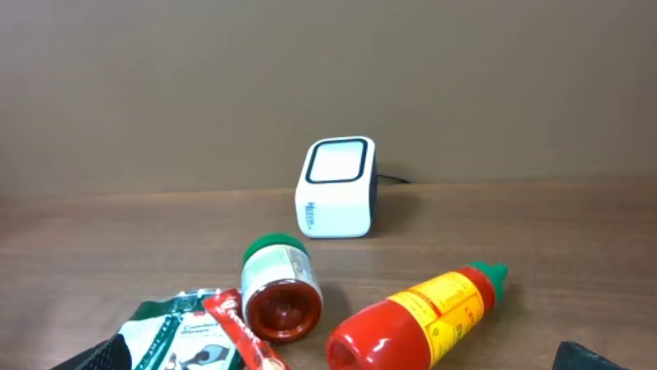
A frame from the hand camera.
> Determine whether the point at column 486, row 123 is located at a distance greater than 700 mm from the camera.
No
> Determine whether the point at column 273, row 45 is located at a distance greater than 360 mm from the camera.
Yes
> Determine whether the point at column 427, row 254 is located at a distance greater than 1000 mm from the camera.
No
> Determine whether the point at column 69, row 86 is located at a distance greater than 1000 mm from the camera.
No
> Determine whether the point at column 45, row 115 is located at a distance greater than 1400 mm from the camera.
No
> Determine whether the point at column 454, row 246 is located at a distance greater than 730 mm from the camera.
No
